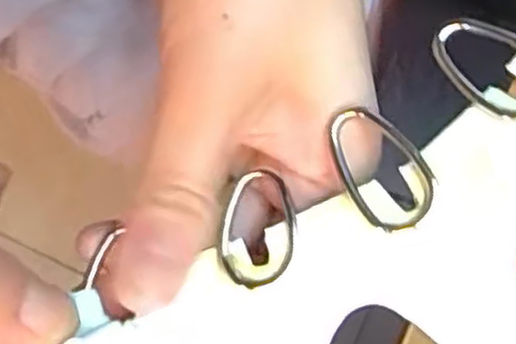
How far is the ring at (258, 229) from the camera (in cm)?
17.8
